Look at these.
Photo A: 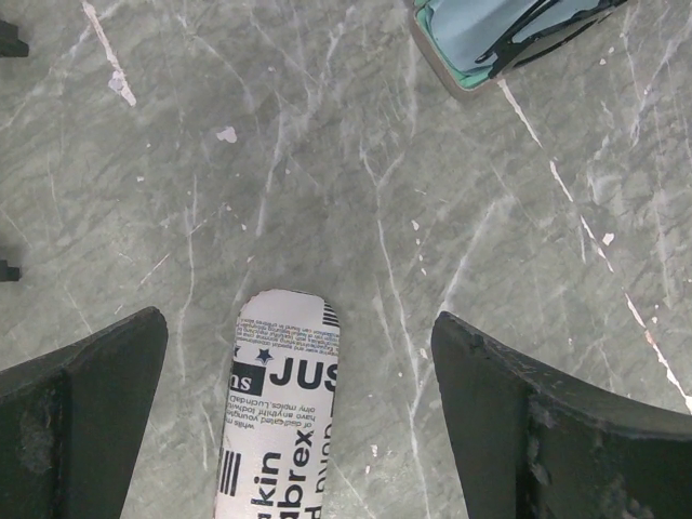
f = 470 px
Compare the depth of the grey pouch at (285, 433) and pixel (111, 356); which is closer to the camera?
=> Should be pixel (111, 356).
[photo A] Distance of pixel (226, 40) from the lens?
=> 0.309 metres or so.
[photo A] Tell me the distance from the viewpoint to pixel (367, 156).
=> The camera is 0.310 metres from pixel (367, 156).
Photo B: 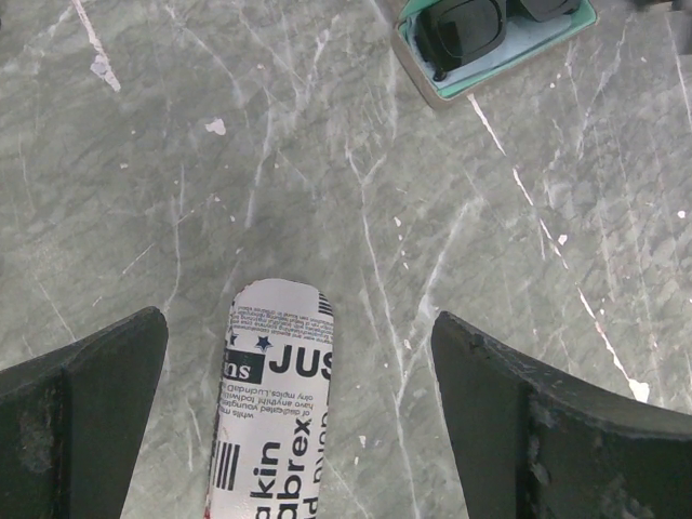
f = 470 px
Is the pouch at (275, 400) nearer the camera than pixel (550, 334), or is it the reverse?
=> The pouch at (275, 400) is closer to the camera.
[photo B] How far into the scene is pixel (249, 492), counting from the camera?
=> Maybe 0.239 metres.
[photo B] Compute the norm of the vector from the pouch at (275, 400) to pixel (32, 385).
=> Close to 0.178 metres.
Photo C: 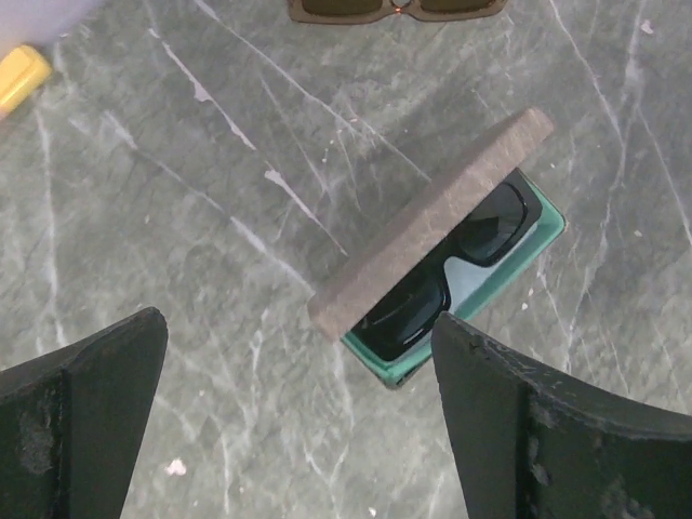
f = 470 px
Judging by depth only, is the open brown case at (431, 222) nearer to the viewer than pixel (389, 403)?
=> Yes
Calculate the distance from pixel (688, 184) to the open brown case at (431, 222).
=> Close to 0.220 metres.
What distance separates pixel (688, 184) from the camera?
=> It's roughly 0.335 metres from the lens.
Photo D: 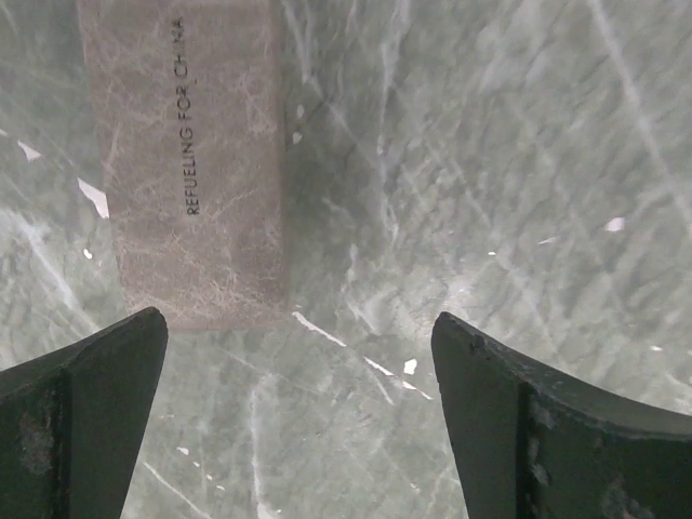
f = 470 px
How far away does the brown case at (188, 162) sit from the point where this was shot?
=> The depth is 0.165 metres.
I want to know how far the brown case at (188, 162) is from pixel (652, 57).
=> Best guess: 0.187 metres.
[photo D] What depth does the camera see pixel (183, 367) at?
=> 0.229 metres from the camera.
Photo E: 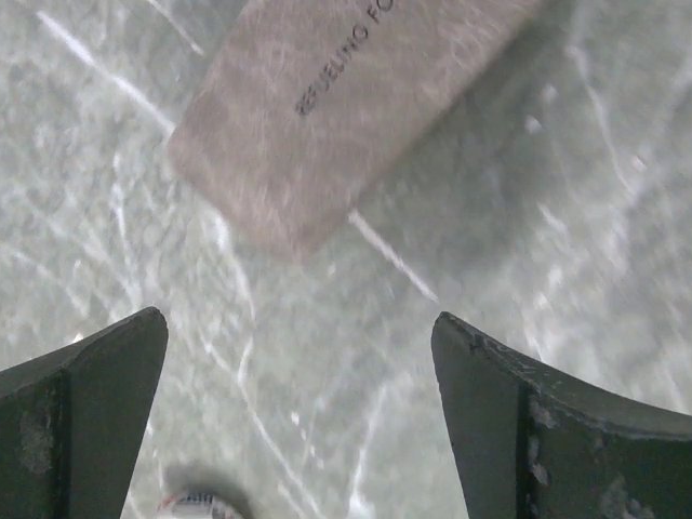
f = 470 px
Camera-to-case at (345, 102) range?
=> It's 0.140 metres away.
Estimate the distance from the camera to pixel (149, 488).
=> 0.298 metres, roughly.
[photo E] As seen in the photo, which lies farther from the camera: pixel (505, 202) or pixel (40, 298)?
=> Pixel (40, 298), I'd say.
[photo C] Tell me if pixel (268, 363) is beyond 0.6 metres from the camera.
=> No
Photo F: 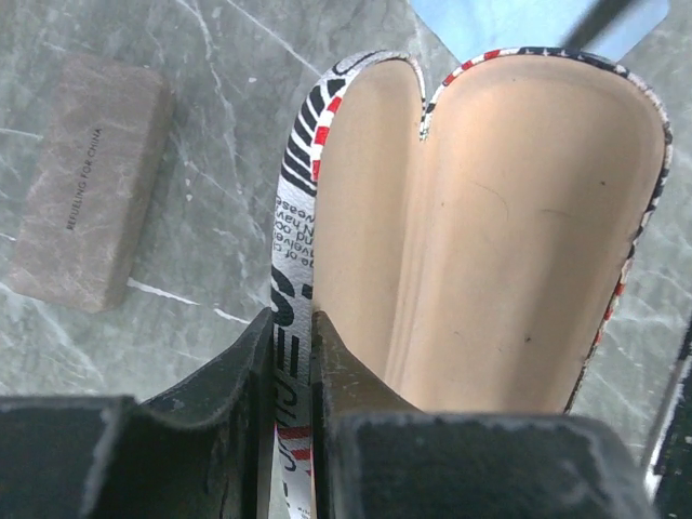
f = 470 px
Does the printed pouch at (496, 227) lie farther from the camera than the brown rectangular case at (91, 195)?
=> No
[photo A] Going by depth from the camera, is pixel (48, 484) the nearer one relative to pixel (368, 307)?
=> Yes
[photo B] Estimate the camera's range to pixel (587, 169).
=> I'd estimate 0.370 metres.
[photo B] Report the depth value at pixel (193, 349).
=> Estimated at 0.278 metres.
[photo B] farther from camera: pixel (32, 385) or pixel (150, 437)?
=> It would be pixel (150, 437).
